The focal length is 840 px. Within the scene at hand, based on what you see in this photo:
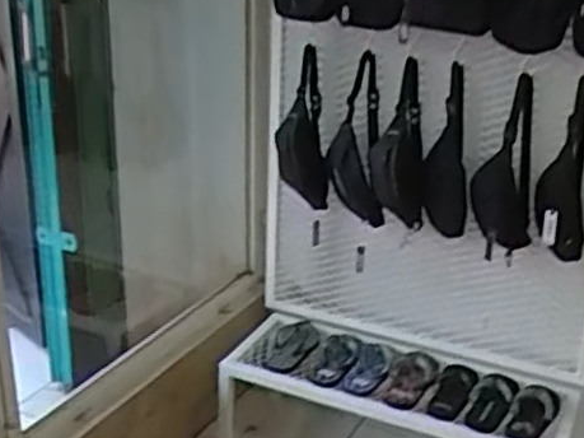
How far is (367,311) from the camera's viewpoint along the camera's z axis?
237.5 centimetres

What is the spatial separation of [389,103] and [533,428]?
2.862 feet

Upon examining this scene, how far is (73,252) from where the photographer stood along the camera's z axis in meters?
2.411

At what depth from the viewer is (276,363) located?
230.9cm

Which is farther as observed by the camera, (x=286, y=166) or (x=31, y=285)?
(x=31, y=285)

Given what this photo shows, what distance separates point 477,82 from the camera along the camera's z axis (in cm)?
199.4

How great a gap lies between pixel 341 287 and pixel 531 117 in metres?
0.733

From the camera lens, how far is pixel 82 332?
7.876 ft

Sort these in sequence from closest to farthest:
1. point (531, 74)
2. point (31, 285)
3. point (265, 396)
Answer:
point (531, 74)
point (265, 396)
point (31, 285)

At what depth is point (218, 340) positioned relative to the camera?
2.316 m

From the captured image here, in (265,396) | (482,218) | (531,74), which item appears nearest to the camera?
(531,74)

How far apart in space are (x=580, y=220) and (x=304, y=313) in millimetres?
858

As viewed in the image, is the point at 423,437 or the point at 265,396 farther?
the point at 265,396

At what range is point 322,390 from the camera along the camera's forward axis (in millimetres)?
2200

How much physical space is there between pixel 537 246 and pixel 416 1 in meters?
0.670

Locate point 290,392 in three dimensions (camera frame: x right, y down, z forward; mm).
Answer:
(-3, 463, 2243)

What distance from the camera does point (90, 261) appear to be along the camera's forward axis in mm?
2683

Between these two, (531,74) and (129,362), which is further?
(129,362)

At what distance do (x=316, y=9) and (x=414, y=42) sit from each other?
0.839 ft

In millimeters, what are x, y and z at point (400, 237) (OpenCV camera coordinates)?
(292, 50, 2257)

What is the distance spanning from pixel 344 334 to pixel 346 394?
247 mm

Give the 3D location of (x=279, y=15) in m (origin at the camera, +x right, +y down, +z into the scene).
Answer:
(-0.031, -0.510, 2.124)

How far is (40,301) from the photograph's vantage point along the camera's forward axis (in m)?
2.550
